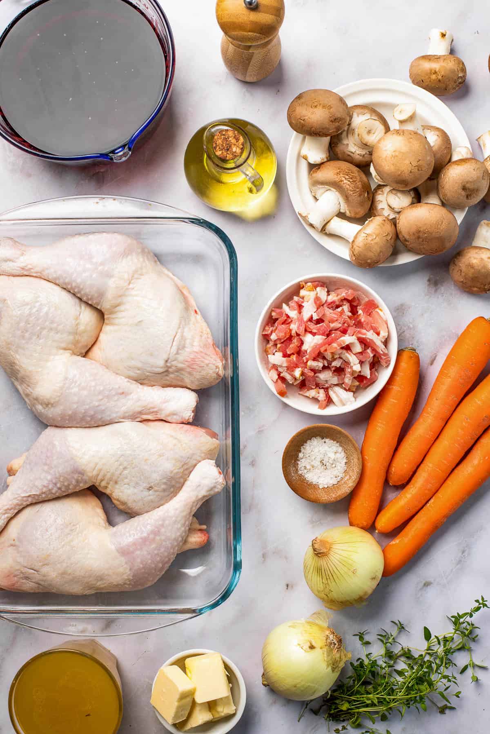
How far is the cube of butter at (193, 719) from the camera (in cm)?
94.2
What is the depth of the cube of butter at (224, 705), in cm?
94.5
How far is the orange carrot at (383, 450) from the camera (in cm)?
99.0
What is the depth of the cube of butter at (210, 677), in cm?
93.6
